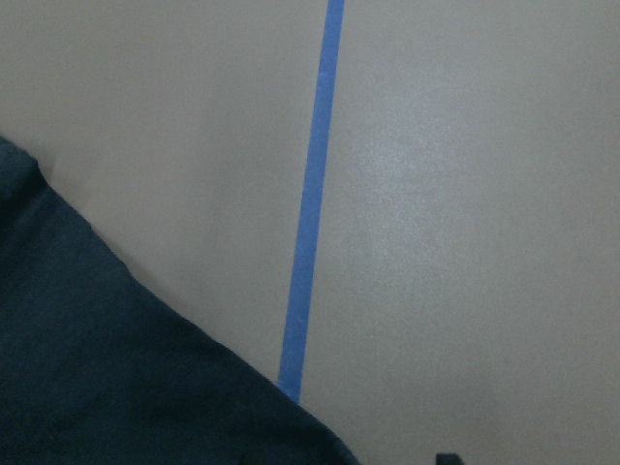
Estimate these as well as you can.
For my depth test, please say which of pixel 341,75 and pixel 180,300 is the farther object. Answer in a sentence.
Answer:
Comparing pixel 341,75 with pixel 180,300, the object at greater depth is pixel 341,75.
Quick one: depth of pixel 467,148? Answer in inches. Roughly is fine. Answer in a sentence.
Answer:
The camera is separated from pixel 467,148 by 9 inches.
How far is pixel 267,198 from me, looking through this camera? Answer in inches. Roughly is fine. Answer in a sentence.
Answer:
The range from the camera to pixel 267,198 is 9 inches.
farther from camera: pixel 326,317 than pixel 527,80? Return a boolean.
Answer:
False
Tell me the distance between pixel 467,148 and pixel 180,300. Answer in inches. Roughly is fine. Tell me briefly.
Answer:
Straight-line distance, pixel 467,148 to pixel 180,300: 6 inches.
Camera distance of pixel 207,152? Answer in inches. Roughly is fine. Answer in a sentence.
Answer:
Looking through the camera, pixel 207,152 is about 9 inches away.
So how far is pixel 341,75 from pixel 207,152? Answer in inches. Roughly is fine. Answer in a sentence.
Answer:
Measured point to point, pixel 341,75 and pixel 207,152 are 3 inches apart.
